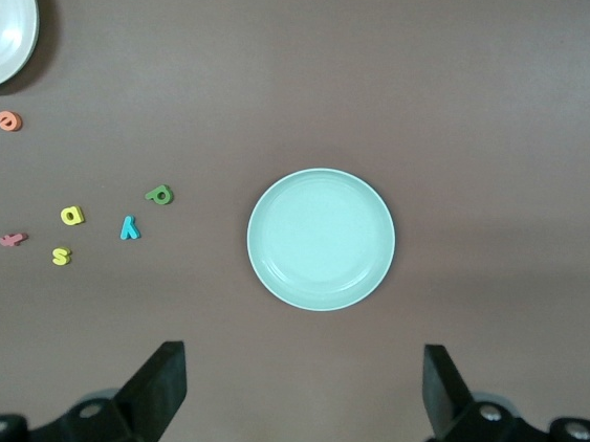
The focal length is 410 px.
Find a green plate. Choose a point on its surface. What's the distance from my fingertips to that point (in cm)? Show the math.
Where the fingertips would meet: at (308, 353), depth ≈ 16.4 cm
Green plate: at (321, 238), depth ≈ 56.8 cm
Forward = object depth - fingertip depth = 56.8 - 16.4 = 40.4 cm
Right of the fingertips ≈ -0.8 cm
Down from the fingertips ≈ -1.5 cm
Straight-line distance = √(forward² + right² + down²) = √(40.4² + (-0.8)² + (-1.5)²) = 40.4 cm
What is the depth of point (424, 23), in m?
0.52
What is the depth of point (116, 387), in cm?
61.8
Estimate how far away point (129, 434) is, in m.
0.10
